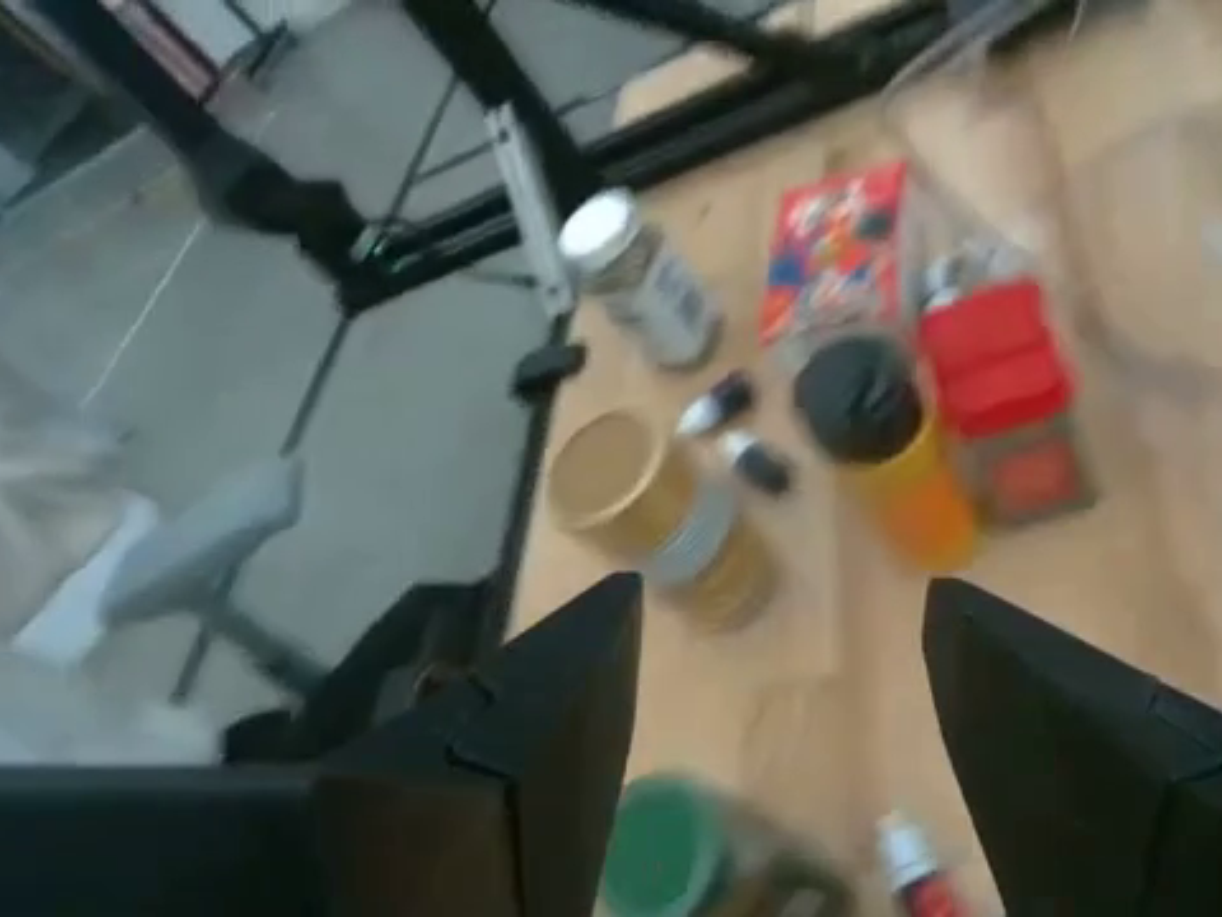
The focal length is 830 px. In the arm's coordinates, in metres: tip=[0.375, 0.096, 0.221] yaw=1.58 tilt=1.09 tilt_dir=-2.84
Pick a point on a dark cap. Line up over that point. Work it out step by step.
Dark cap: at (859, 393)
Spot straight below the gripper: (1085, 899)
Offset right in the picture: about -0.023 m
Offset up in the picture: about 0.143 m
Picture right, in the arm's axes = (cos(yaw), sin(yaw)) = (cos(1.58), sin(1.58)) = (-0.009, 1.000)
Picture up, in the arm's axes = (-sin(yaw), cos(yaw)) = (-1.000, -0.009)
Move = offset right * picture right + offset up * picture up = -0.023 * (-0.009, 1.000) + 0.143 * (-1.000, -0.009) = (-0.143, -0.024) m
Goal = tip + move = (0.375, 0.096) + (-0.143, -0.024) = (0.232, 0.072) m
Distance to move = sqrt((-0.143)^2 + (-0.024)^2) = 0.145 m
Lined up to begin with (within 0.02 m)? 0.145 >= 0.02, so no
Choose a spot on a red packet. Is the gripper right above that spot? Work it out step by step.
Red packet: at (996, 355)
Spot straight below the gripper: (1085, 899)
Offset right in the picture: about 0.023 m (measured in the arm's xy plane; from this camera angle, the point appears left of the landing spot)
Offset up in the picture: about 0.168 m
Picture right, in the arm's axes = (cos(yaw), sin(yaw)) = (cos(1.58), sin(1.58)) = (-0.009, 1.000)
Picture up, in the arm's axes = (-sin(yaw), cos(yaw)) = (-1.000, -0.009)
Move = offset right * picture right + offset up * picture up = 0.023 * (-0.009, 1.000) + 0.168 * (-1.000, -0.009) = (-0.168, 0.021) m
Goal = tip + move = (0.375, 0.096) + (-0.168, 0.021) = (0.207, 0.117) m
Distance to move = sqrt((-0.168)^2 + 0.021^2) = 0.169 m
Lined up (within 0.02 m)? 0.169 >= 0.02, so no
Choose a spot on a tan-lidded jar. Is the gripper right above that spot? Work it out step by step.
Tan-lidded jar: at (627, 487)
Spot straight below the gripper: (1085, 899)
Offset right in the picture: about -0.129 m
Offset up in the picture: about 0.148 m
Picture right, in the arm's axes = (cos(yaw), sin(yaw)) = (cos(1.58), sin(1.58)) = (-0.009, 1.000)
Picture up, in the arm's axes = (-sin(yaw), cos(yaw)) = (-1.000, -0.009)
Move = offset right * picture right + offset up * picture up = -0.129 * (-0.009, 1.000) + 0.148 * (-1.000, -0.009) = (-0.147, -0.130) m
Goal = tip + move = (0.375, 0.096) + (-0.147, -0.130) = (0.228, -0.034) m
Distance to move = sqrt((-0.147)^2 + (-0.130)^2) = 0.196 m
Lined up (within 0.02 m)? 0.196 >= 0.02, so no
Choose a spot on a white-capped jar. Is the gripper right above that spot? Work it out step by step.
White-capped jar: at (640, 266)
Spot straight below the gripper: (1085, 899)
Offset right in the picture: about -0.143 m
Offset up in the picture: about 0.311 m
Picture right, in the arm's axes = (cos(yaw), sin(yaw)) = (cos(1.58), sin(1.58)) = (-0.009, 1.000)
Picture up, in the arm's axes = (-sin(yaw), cos(yaw)) = (-1.000, -0.009)
Move = offset right * picture right + offset up * picture up = -0.143 * (-0.009, 1.000) + 0.311 * (-1.000, -0.009) = (-0.310, -0.146) m
Goal = tip + move = (0.375, 0.096) + (-0.310, -0.146) = (0.065, -0.050) m
Distance to move = sqrt((-0.310)^2 + (-0.146)^2) = 0.343 m
Lined up (within 0.02 m)? 0.343 >= 0.02, so no
